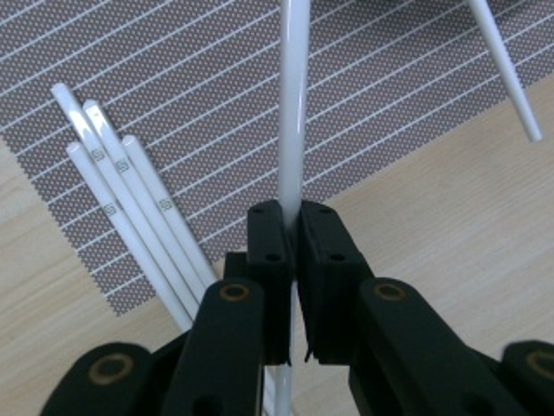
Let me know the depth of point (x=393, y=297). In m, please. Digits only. 0.072
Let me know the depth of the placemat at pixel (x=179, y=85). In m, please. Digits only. 0.170
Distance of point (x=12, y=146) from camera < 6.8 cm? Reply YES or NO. NO
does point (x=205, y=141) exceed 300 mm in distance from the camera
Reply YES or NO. NO
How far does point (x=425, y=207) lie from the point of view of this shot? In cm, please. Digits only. 19.2
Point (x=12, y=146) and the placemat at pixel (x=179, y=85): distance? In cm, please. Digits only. 8.0
